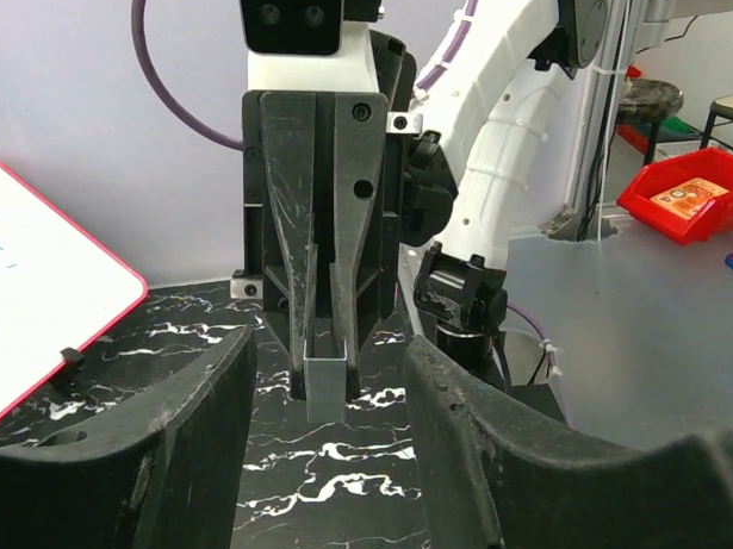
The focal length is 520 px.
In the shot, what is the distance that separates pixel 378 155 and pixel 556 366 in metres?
0.466

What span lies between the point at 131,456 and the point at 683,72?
125.35 inches

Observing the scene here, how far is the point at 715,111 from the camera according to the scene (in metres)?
2.204

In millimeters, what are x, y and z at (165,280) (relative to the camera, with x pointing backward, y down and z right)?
(-827, 10, -331)

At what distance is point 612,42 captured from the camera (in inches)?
26.50

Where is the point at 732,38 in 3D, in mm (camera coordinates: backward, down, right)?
(-2395, -1051, 1628)

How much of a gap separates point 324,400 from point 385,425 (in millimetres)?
399

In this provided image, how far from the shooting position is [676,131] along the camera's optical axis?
2.592 metres

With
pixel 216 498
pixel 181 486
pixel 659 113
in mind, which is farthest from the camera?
pixel 659 113

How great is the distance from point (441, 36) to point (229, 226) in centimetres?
40.4

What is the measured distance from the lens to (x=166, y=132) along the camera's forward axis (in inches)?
27.55

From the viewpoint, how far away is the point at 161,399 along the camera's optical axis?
9.3 centimetres

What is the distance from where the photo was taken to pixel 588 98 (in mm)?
717

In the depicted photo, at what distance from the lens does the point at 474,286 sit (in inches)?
19.63

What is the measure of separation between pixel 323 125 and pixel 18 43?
626mm

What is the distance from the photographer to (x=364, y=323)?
22.3 cm

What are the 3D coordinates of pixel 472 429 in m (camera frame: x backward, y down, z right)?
(-0.082, 0.025, 0.017)

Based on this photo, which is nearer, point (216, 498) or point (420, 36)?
point (216, 498)

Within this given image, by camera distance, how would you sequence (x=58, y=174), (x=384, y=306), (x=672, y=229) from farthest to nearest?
(x=672, y=229), (x=58, y=174), (x=384, y=306)

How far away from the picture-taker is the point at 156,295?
75.9cm

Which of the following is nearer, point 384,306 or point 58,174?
point 384,306

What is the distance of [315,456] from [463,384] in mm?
440

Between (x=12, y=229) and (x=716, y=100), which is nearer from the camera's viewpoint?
(x=12, y=229)
